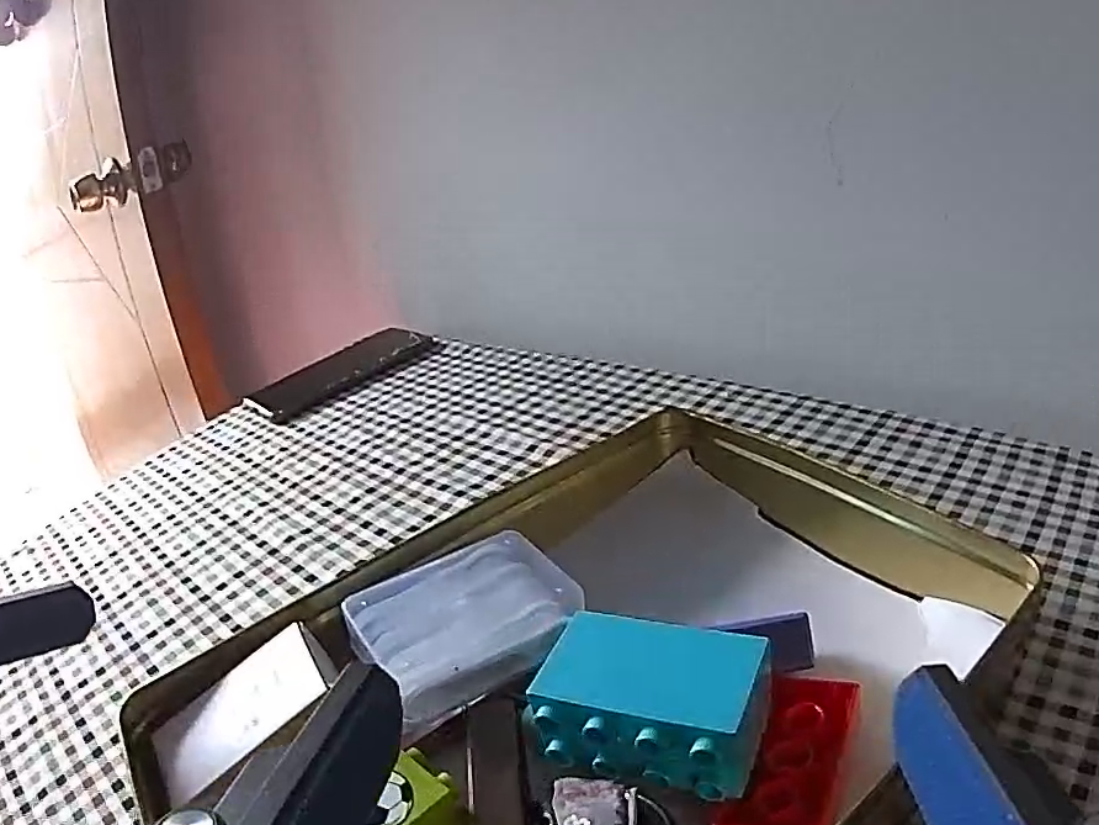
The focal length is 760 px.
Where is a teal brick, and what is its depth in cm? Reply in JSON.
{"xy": [649, 713], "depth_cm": 19.1}
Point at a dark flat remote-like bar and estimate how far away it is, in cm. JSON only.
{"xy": [341, 374], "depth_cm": 57.0}
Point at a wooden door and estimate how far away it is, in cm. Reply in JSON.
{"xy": [120, 201], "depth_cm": 73.8}
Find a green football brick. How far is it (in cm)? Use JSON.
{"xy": [403, 824], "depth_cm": 18.8}
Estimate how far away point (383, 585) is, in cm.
26.6
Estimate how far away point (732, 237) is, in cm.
46.8
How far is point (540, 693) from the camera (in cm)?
19.9
